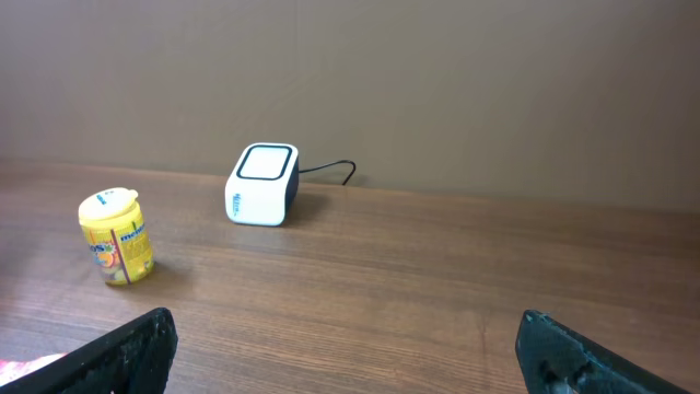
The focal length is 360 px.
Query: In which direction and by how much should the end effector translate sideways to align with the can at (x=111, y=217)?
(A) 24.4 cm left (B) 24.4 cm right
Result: (A)
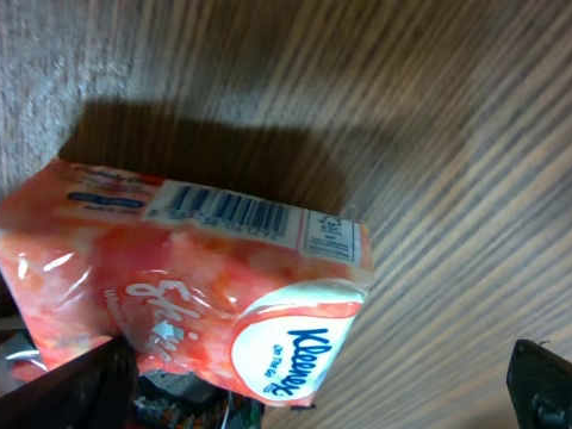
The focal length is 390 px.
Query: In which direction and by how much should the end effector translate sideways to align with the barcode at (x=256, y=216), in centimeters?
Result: 1.5 cm left
